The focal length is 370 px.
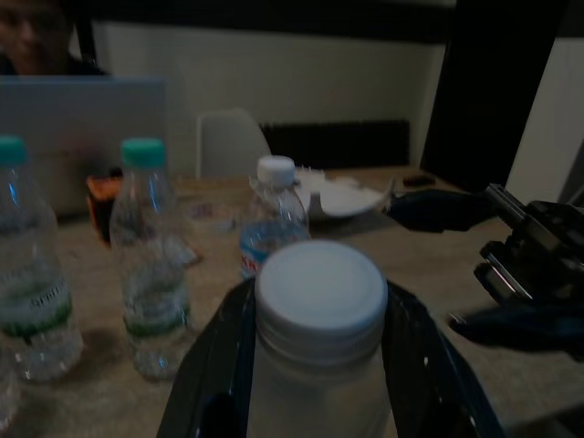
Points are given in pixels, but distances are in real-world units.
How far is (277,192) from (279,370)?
0.233 meters

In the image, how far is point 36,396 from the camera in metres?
0.296

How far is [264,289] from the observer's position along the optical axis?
96 mm

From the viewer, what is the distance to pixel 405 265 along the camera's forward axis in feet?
1.722

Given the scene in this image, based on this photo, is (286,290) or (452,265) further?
(452,265)

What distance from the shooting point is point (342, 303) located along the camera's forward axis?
91 millimetres

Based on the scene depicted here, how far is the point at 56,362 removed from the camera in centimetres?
31.1

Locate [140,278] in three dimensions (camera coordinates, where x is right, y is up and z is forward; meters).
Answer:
(-0.120, -0.050, 0.284)

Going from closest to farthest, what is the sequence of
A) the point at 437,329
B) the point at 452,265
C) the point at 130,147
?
the point at 437,329, the point at 130,147, the point at 452,265

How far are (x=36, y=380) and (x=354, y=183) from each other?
0.647 meters

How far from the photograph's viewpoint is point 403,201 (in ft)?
0.720

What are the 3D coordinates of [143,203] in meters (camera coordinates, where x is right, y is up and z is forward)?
(-0.110, 0.009, 0.268)

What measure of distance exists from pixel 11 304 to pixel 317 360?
284 mm

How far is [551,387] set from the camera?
337mm

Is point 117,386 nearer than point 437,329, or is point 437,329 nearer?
point 437,329

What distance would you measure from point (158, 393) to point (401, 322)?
29.7 centimetres

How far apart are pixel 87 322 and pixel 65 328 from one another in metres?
0.070

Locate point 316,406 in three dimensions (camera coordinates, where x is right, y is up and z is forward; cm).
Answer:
(0.6, -5.2, 9.8)

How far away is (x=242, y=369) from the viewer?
2.97 inches

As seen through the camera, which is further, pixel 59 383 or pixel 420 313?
pixel 59 383

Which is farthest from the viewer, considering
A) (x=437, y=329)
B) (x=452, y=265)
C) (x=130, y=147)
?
(x=452, y=265)

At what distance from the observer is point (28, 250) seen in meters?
0.265

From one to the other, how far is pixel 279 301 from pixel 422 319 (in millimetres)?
34
